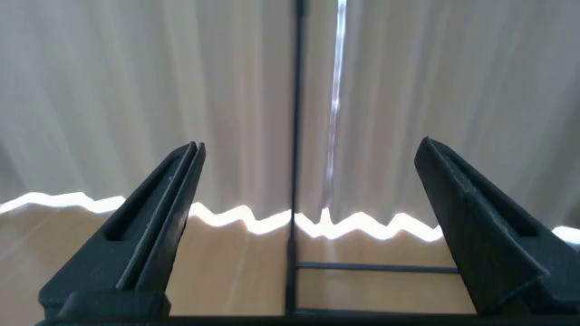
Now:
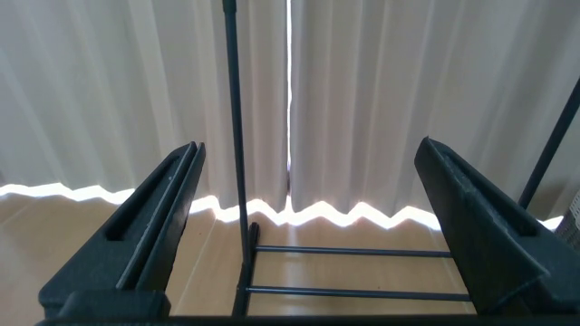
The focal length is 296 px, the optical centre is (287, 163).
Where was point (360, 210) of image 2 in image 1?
[400, 222]
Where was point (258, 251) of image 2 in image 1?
[300, 268]
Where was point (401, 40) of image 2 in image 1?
[461, 42]
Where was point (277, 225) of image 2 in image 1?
[313, 238]
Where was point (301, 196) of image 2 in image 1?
[340, 207]
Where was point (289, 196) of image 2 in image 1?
[326, 206]
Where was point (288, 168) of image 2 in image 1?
[328, 177]
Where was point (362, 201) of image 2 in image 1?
[402, 211]
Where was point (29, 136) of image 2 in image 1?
[50, 143]
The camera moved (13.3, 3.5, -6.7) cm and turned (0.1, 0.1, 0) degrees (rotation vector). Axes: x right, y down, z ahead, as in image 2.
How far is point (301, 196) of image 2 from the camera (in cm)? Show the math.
In image 1: (340, 207)
Lens distortion: small
Corrected for the turn = (340, 207) rotated by (-0.1, -0.1, 0) degrees = (339, 208)
Parallax in x = 339 - 301 = 38 px
Pixels from centre = 339 - 287 = 52 px
Depth = (focal length · move right - pixels from centre · move ahead) / parallax = (296 · 13.3 - 52 · (-6.7)) / 38 = (3936.8 - (-348.4)) / 38 = 4285.2 / 38 = 112.8 cm
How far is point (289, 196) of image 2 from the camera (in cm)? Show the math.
In image 1: (326, 206)
Lens distortion: small
Corrected for the turn = (326, 206) rotated by (-0.1, -0.1, 0) degrees = (325, 207)
Parallax in x = 325 - 289 = 36 px
Pixels from centre = 325 - 287 = 38 px
Depth = (focal length · move right - pixels from centre · move ahead) / parallax = (296 · 13.3 - 38 · (-6.7)) / 36 = (3936.8 - (-254.6)) / 36 = 4191.4 / 36 = 116.4 cm
